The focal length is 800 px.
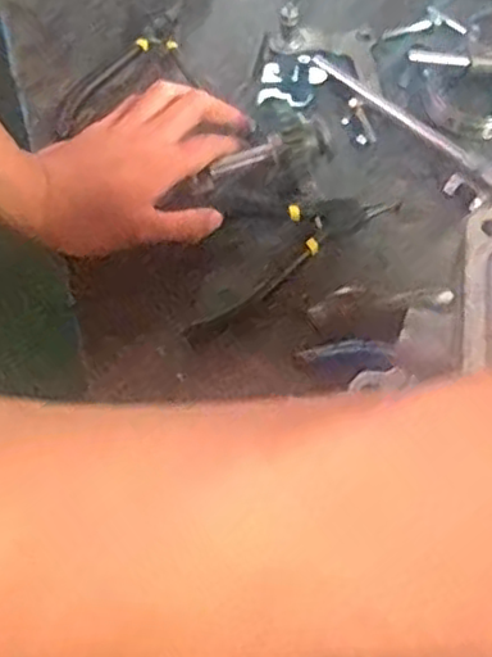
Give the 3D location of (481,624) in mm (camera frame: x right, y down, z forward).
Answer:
(37, 46, 126)

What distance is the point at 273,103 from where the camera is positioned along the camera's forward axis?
0.56 m

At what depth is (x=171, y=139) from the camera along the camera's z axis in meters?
0.51

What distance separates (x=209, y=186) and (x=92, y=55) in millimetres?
157

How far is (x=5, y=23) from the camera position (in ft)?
1.98

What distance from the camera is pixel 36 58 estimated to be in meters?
0.58

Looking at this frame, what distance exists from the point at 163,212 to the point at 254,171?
0.07 meters

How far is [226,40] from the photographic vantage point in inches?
23.72

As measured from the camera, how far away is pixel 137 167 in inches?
19.71

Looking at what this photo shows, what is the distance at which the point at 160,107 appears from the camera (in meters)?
0.51

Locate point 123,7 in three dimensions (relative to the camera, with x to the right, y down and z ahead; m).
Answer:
(-0.094, -0.250, 0.615)

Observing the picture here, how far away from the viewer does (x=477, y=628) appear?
127 mm

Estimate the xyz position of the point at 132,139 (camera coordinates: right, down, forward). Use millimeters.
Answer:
(-71, -120, 506)

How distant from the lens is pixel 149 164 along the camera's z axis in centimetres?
50.4
